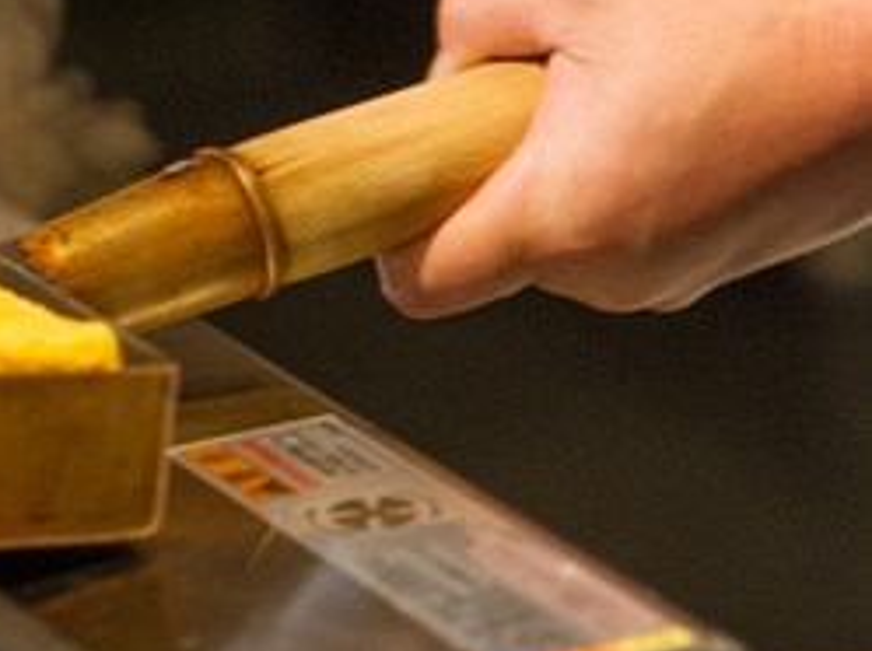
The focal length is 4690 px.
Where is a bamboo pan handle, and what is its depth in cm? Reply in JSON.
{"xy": [288, 197], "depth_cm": 98.8}
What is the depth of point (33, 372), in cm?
89.1
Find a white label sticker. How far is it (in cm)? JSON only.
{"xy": [432, 551], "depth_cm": 92.3}
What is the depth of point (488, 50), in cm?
104.8
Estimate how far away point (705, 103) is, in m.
1.025
